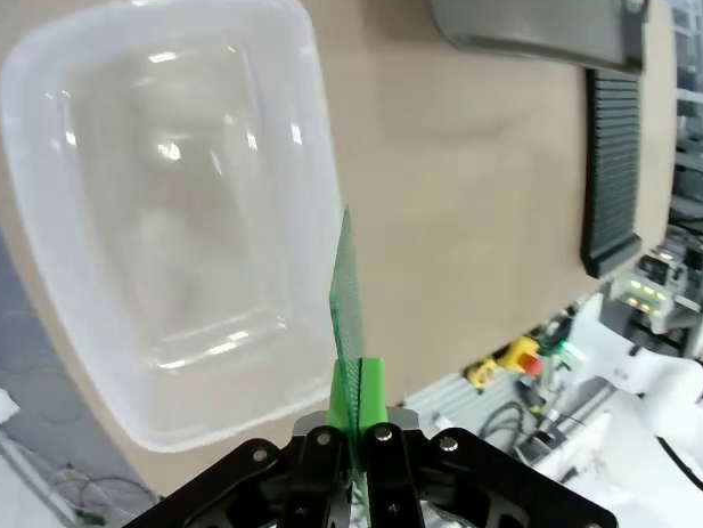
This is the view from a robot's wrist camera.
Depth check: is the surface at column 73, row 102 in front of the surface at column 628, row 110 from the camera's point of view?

yep

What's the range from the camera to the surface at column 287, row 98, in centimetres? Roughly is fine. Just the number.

30

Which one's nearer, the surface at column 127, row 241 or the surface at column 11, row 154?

surface at column 11, row 154

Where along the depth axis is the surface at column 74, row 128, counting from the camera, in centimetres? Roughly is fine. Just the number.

27

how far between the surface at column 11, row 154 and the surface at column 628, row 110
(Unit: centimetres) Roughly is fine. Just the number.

82

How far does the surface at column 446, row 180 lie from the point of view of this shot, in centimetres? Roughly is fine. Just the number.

47

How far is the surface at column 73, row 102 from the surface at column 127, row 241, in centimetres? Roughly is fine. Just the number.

13

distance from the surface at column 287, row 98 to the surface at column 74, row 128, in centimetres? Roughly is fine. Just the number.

18

